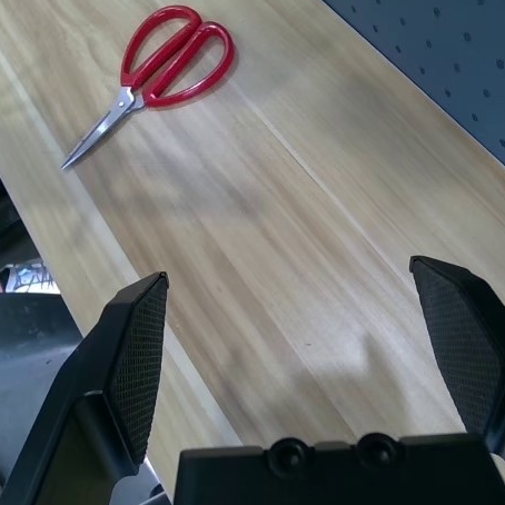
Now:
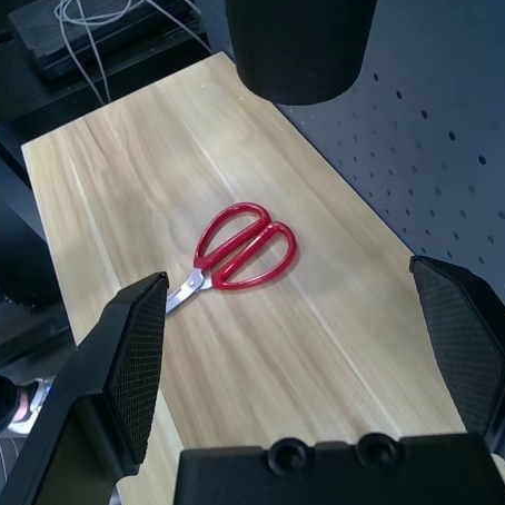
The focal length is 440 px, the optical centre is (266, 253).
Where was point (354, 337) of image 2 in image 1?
[303, 136]
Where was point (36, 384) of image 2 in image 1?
[7, 270]
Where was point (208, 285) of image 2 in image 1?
[140, 104]
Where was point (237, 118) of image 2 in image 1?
out of view
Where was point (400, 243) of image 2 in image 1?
[350, 29]
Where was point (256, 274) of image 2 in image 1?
[191, 83]
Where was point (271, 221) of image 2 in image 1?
[203, 23]
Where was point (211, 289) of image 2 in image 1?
[144, 108]
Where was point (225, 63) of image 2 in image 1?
out of view
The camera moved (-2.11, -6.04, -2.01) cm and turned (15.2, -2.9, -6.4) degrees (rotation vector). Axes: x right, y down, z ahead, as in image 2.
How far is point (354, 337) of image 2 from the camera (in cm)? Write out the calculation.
In image 1: (303, 136)
Lens distortion: small
With the camera's turn undone = (303, 136) rotated by (-15.2, 2.9, 6.4) degrees = (330, 261)
Parallax in y = 261 − 337 = -76 px
Pixels from centre = 261 − 253 = 8 px
Depth = (focal length × move down − pixels from centre × move ahead) / parallax = (440 × (-6.04) − 8 × (-2.01)) / (-76) = (-2657.6 − (-16.08)) / (-76) = -2641.52 / (-76) = 34.8 cm
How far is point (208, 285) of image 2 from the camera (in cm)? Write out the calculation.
In image 1: (140, 104)
Lens distortion: small
With the camera's turn undone = (140, 104) rotated by (-15.2, 2.9, 6.4) degrees = (180, 216)
Parallax in y = 216 − 285 = -69 px
Pixels from centre = 216 − 253 = -37 px
Depth = (focal length × move down − pixels from centre × move ahead) / parallax = (440 × (-6.04) − (-37) × (-2.01)) / (-69) = (-2657.6 − 74.37) / (-69) = -2731.97 / (-69) = 39.6 cm
